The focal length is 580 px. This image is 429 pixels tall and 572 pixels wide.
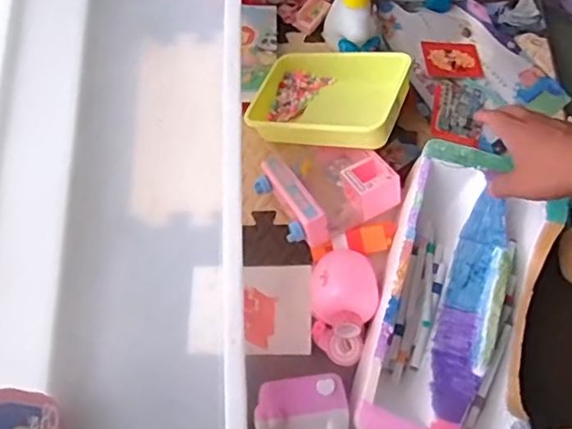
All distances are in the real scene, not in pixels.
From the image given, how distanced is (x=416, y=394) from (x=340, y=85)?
0.415m

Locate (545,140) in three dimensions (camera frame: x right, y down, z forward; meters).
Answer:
(0.254, -0.073, 0.567)

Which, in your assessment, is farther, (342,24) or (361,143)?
(342,24)

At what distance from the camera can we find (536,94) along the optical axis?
2.781 feet

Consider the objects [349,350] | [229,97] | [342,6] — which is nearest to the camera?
[229,97]

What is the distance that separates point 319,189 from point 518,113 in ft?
0.888

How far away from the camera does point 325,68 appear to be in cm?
80.7

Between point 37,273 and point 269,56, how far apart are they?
1.612 ft

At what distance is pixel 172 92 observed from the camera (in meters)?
0.822

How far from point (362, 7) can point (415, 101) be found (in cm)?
15.1

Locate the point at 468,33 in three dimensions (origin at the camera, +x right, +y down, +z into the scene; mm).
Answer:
(279, -276, 879)

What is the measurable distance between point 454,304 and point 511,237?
118 mm

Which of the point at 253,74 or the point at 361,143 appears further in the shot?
the point at 253,74

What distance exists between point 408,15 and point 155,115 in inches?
15.97

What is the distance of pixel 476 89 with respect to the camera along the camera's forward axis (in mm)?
839

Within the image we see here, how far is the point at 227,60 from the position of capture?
0.646 meters

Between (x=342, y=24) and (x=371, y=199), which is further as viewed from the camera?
(x=342, y=24)

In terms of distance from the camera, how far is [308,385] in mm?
606

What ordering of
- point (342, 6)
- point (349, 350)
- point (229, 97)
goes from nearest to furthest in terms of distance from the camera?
1. point (229, 97)
2. point (349, 350)
3. point (342, 6)

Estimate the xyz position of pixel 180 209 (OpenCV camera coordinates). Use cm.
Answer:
(-13.9, -0.7, 76.3)

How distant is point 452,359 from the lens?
650 millimetres

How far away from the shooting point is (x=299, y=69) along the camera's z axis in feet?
2.693

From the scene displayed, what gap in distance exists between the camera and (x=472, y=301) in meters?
0.689
